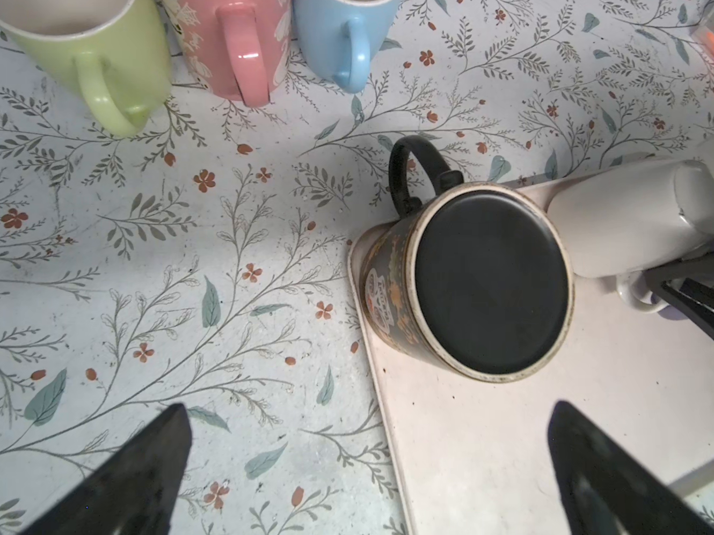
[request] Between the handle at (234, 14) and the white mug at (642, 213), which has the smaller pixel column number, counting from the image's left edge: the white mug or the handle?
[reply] The handle
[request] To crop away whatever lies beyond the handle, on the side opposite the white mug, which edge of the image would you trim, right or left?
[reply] Left
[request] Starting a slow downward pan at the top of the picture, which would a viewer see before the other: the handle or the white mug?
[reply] The handle
